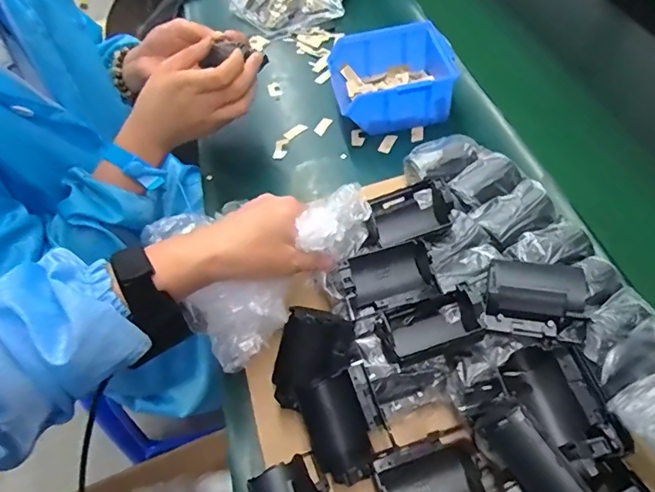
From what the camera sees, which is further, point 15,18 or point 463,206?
point 15,18

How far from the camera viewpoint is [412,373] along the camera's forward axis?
0.342 m

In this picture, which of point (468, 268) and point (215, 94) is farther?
point (215, 94)

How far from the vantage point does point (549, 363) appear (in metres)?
0.323

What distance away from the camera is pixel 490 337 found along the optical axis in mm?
348

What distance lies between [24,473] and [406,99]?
117.2 centimetres

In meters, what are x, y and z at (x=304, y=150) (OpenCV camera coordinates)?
(-0.027, -0.114, 0.571)

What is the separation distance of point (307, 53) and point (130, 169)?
0.328 metres

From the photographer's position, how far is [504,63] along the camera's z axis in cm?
115.5

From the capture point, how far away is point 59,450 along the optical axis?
43.72 inches

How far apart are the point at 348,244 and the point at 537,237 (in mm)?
156

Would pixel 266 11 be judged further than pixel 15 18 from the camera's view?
Yes

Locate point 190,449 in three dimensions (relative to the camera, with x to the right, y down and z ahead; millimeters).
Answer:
(-249, 368, 866)

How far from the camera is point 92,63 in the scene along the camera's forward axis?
0.599 m

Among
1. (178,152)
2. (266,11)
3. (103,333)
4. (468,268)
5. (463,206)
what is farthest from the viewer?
(178,152)

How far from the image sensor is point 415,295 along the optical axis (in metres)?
0.364

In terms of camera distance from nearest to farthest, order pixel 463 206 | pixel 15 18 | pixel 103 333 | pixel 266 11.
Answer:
pixel 103 333
pixel 463 206
pixel 15 18
pixel 266 11

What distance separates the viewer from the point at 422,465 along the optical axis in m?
0.324

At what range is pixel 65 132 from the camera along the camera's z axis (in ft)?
1.767

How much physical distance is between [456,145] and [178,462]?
0.755m

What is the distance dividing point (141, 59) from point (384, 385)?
1.594 feet

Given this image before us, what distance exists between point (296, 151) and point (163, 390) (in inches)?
17.51

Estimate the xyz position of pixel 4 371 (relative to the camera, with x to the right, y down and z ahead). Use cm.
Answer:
(-18.7, 7.3, 27.6)
